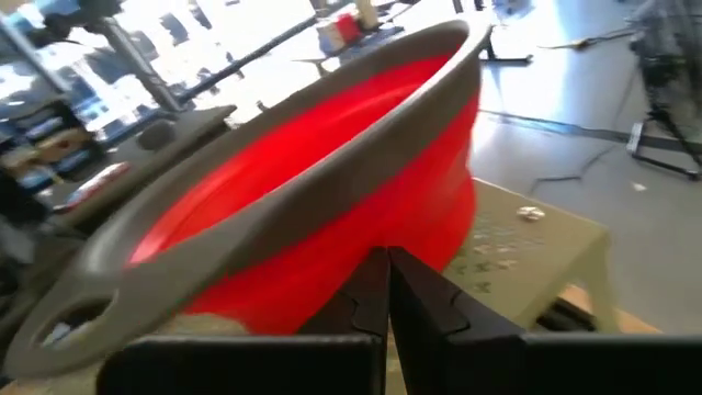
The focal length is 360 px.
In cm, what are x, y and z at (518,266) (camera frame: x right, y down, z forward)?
(6.8, 2.9, 15.1)

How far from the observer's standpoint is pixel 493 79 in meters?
2.68

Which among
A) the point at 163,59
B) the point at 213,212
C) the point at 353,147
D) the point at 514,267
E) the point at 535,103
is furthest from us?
the point at 163,59

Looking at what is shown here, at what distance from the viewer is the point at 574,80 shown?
7.065 feet

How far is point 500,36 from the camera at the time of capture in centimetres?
321.9

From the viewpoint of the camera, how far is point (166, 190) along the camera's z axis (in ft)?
0.67

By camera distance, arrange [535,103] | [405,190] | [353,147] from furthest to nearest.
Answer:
[535,103], [405,190], [353,147]

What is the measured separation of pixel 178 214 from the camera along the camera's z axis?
19.9 cm

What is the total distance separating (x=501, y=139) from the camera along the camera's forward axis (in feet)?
6.65

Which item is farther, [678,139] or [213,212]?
[678,139]

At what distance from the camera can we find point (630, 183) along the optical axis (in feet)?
4.54

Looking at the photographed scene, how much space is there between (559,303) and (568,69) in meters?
2.52

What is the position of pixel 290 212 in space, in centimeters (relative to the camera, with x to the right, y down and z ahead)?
(-1.9, 0.4, 9.9)

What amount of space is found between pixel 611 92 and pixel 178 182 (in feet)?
7.52

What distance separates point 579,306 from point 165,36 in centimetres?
347.2

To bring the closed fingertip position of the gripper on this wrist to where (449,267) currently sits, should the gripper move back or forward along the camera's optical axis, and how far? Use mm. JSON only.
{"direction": "forward", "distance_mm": 58}

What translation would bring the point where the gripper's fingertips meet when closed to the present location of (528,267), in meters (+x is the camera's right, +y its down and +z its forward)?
(0.061, 0.011, 0.039)

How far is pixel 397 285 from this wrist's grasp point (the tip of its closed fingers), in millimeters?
25

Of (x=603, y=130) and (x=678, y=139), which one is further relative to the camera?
(x=603, y=130)

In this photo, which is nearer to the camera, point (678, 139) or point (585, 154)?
point (678, 139)

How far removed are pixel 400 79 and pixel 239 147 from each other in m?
0.11

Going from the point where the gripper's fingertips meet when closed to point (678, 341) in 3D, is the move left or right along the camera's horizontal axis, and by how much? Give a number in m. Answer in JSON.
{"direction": "right", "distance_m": 0.021}

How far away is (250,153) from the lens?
0.774 feet

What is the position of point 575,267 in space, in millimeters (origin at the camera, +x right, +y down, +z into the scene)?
(89, 28, 144)

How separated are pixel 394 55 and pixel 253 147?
0.11m

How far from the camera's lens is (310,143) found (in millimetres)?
233

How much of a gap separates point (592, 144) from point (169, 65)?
3.12 m
